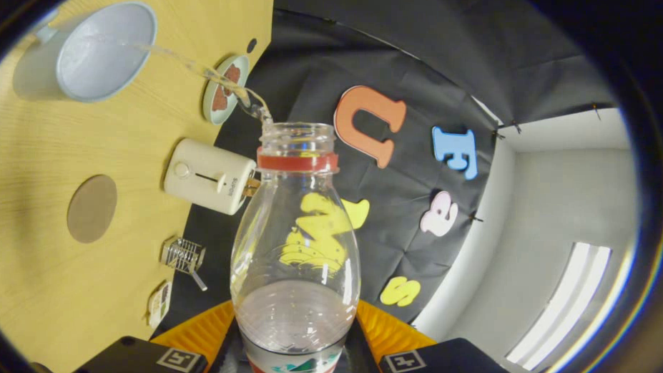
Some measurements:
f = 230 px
**Question:** Say the depth of the tilted bottle at <295, 257>.
**Answer:** 9 cm

**Question:** What distance separates the spot at pixel <462, 255> from the camera?
**Answer:** 136 cm

**Question:** Can you estimate how far the toaster at <209, 176> is from the tilted bottle at <295, 257>?
**Answer:** 37 cm

**Question:** Distance from the spot at pixel <252, 306> to the thin stream at <202, 72>?
**Answer:** 45 cm

**Question:** Farther one, the spot at pixel <284, 231> or the toaster at <209, 176>?
**Answer:** the toaster at <209, 176>

**Question:** Depth reading at the thin stream at <202, 72>?
**Answer:** 34 cm

**Question:** In terms of distance from the camera, does the spot at pixel <213, 136> exceed the spot at pixel <252, 306>?
**Answer:** yes

